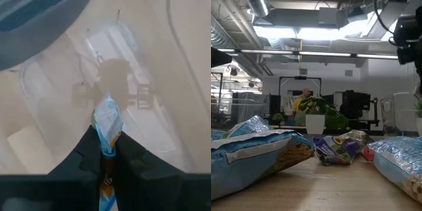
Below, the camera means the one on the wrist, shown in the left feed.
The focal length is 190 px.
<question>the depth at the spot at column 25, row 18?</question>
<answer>0.214m</answer>
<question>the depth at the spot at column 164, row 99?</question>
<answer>0.227m</answer>
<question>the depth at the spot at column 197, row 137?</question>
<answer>0.233m</answer>
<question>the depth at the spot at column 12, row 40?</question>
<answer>0.218m</answer>
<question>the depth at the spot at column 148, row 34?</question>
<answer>0.217m</answer>
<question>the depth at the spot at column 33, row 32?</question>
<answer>0.216m</answer>
